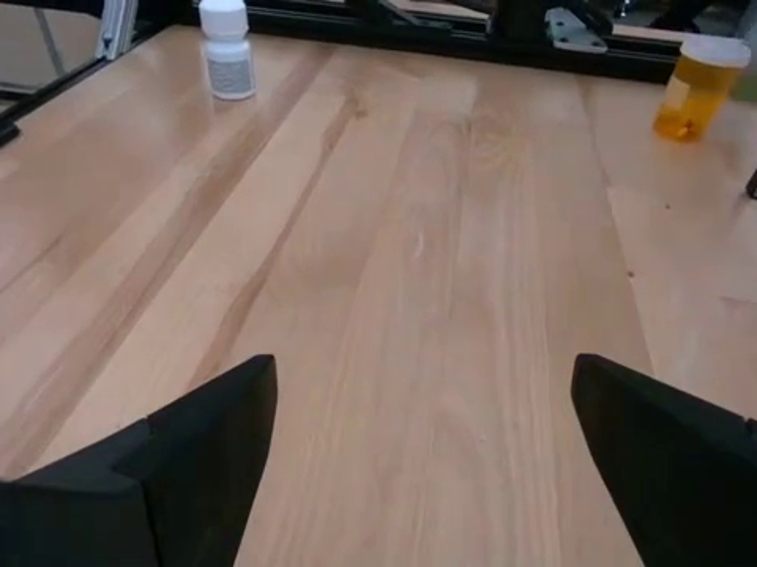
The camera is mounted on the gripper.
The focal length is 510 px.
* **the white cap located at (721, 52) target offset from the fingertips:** Right by 23.3 cm / up by 8.5 cm / forward by 29.9 cm
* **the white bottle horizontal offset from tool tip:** Left by 12.5 cm
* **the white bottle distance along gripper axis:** 32.1 cm
